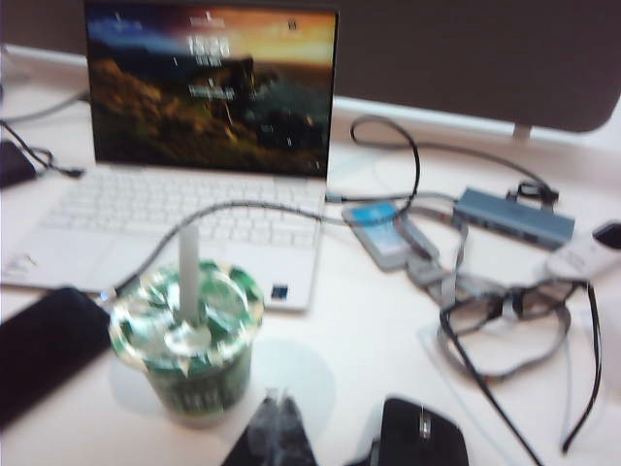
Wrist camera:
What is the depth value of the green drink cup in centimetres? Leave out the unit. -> 25.1
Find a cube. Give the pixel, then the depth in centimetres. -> not in the image
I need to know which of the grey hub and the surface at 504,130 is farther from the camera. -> surface at 504,130
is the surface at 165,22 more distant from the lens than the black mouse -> yes
